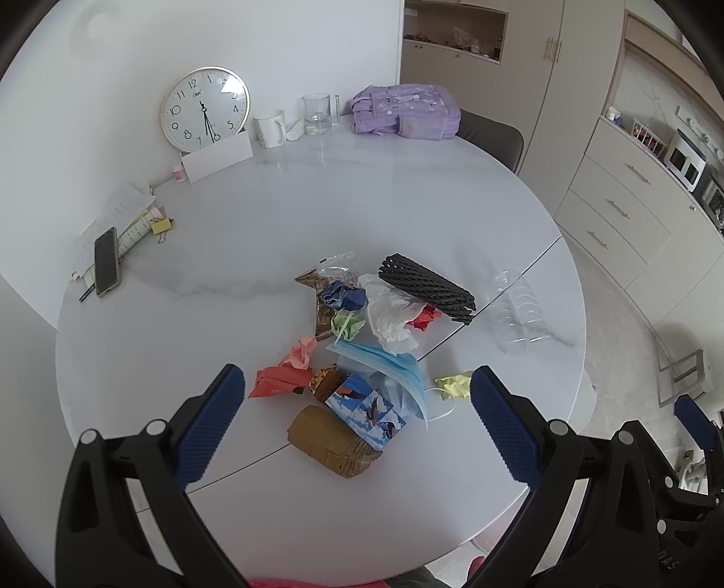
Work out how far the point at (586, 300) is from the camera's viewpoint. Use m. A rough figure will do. Around 1.30 m.
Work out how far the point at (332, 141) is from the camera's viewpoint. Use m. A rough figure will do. Around 0.71 m.
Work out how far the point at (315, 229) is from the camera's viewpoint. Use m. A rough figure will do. Around 0.50 m.
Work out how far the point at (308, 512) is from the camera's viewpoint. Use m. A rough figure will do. Around 0.25 m.
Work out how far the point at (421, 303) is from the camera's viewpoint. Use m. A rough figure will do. Around 0.35 m.
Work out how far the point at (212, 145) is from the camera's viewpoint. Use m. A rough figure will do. Around 0.58 m.
